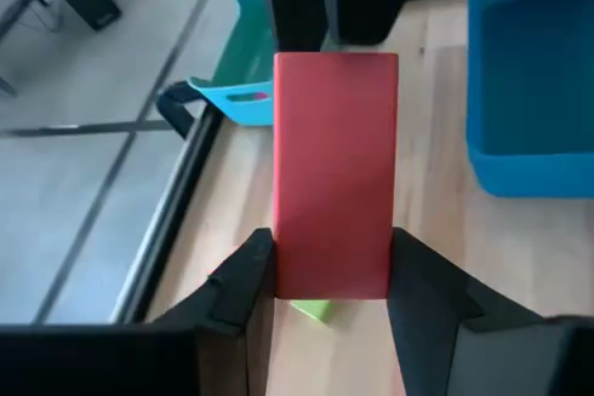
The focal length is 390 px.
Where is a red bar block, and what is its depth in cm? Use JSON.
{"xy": [335, 86], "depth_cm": 9.4}
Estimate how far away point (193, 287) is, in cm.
36.8
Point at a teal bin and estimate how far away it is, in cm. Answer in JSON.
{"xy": [238, 89], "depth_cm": 37.6}
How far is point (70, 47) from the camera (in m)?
2.924
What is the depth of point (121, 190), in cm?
184.0
